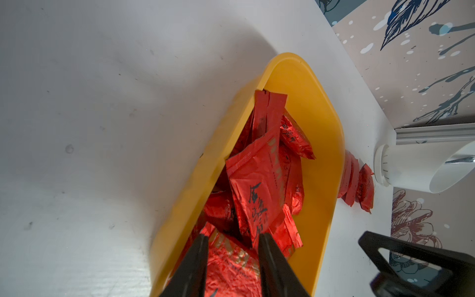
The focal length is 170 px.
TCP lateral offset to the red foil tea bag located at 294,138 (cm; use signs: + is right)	+7
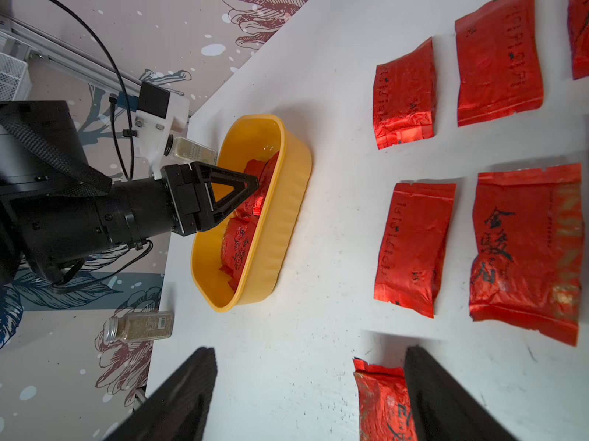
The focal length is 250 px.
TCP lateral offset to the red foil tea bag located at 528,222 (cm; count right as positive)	+14
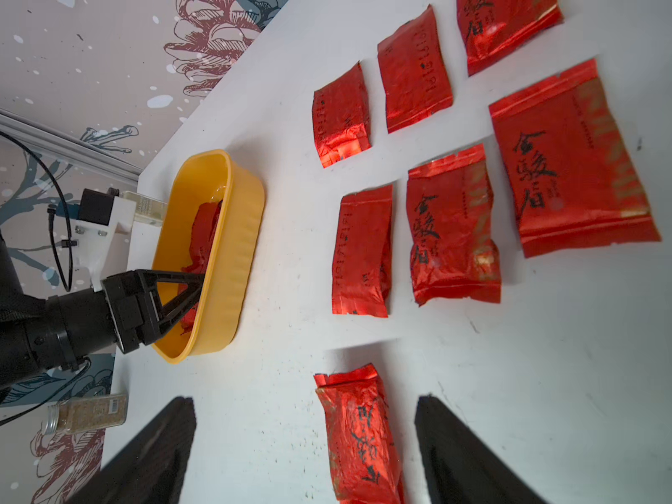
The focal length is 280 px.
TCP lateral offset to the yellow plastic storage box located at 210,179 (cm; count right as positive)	-14
